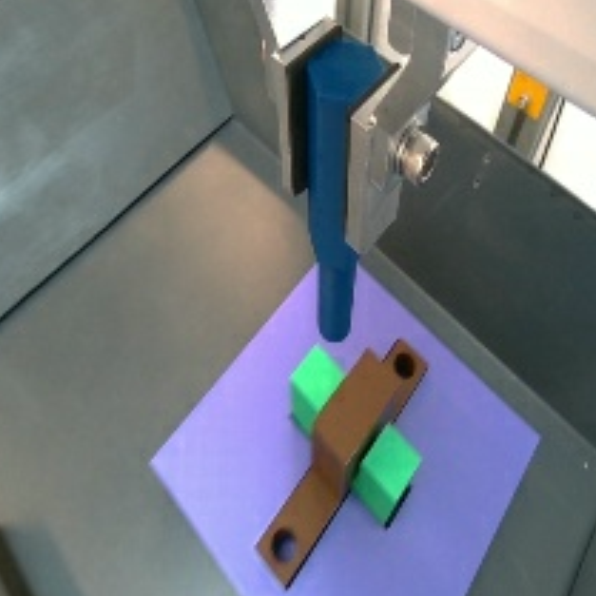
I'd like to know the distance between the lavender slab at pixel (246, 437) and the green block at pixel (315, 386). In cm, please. 7.9
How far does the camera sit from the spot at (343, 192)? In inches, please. 5.4
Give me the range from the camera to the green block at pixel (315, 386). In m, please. 0.330
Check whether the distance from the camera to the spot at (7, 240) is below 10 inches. no
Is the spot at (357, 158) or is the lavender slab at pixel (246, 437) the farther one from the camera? lavender slab at pixel (246, 437)
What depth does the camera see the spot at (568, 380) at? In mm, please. 408
